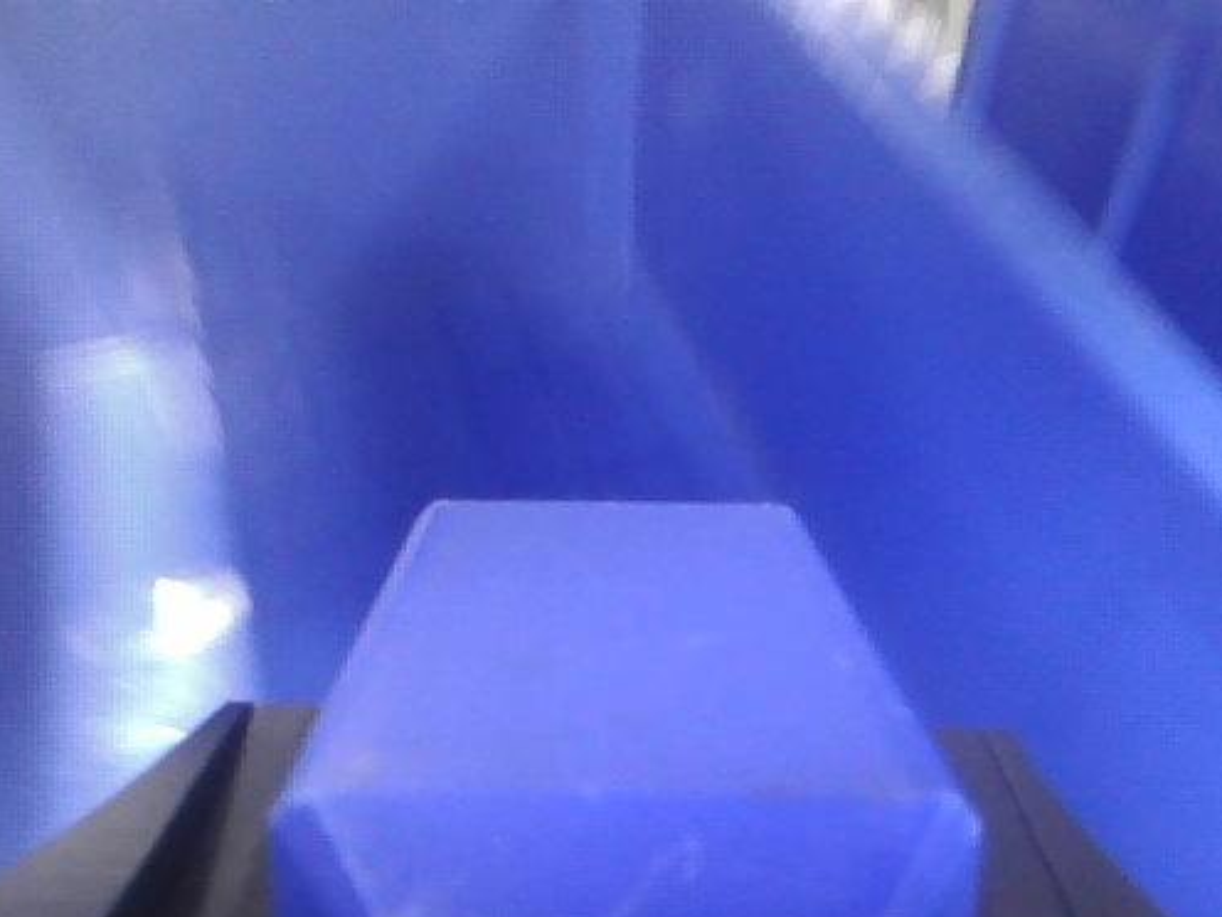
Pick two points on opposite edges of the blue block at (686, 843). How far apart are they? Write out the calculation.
Real size ~ 4.2 cm
Edges: (274, 843), (976, 843)
Size in pixels = 976 - 274 = 702 px
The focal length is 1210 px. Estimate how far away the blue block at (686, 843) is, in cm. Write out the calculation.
Depth = focal length * real size / size in pixels = 1210 * 4.2 / 702 = 7.2 cm
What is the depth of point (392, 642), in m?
0.096
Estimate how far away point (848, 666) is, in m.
0.093
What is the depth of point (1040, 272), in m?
0.267
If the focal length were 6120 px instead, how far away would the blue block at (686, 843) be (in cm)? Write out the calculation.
Depth = focal length * real size / size in pixels = 6120 * 4.2 / 702 = 36.6 cm
